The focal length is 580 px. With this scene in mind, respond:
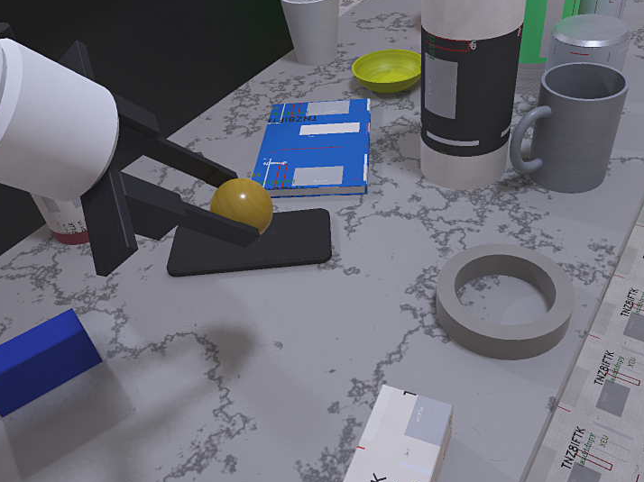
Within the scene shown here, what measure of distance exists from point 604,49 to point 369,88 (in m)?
0.28

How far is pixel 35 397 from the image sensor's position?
45.1cm

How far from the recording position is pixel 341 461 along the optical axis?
0.39 metres

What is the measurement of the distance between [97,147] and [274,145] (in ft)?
1.39

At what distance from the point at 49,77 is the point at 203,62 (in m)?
0.91

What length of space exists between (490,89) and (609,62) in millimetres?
146

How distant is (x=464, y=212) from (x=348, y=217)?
0.369 ft

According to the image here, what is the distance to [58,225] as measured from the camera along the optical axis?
1.896 ft

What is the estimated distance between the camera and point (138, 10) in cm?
95.1

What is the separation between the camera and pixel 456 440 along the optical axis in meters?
0.39

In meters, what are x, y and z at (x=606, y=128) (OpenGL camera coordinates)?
(0.253, 0.100, -0.523)

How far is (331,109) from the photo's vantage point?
718mm

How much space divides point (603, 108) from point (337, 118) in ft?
0.98

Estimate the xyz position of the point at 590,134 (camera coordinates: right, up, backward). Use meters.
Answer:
(0.240, 0.095, -0.524)

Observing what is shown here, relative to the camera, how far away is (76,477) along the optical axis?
0.40 m

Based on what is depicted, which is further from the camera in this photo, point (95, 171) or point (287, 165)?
point (287, 165)

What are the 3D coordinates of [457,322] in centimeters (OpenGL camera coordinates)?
(10.1, -6.1, -43.4)

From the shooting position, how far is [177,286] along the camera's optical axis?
1.744 feet

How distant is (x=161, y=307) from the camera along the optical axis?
0.51m
